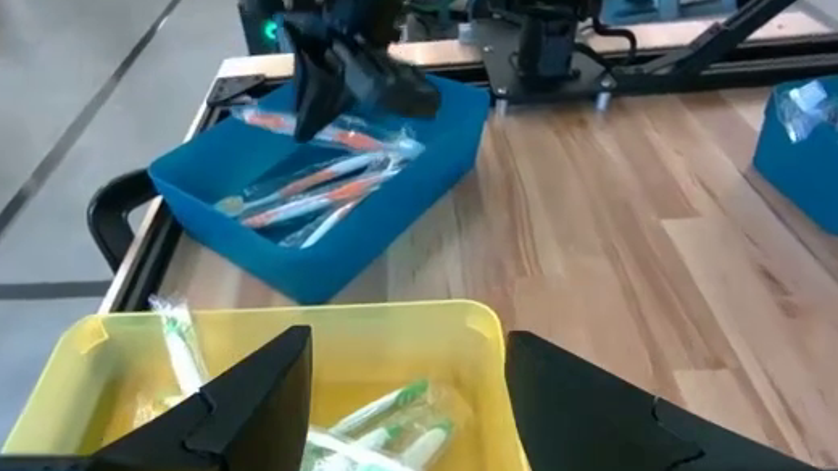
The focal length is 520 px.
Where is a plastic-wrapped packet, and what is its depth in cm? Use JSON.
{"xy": [806, 107], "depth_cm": 36.3}
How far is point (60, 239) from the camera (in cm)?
188.8
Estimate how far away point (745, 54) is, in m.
0.57
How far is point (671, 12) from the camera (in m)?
1.68
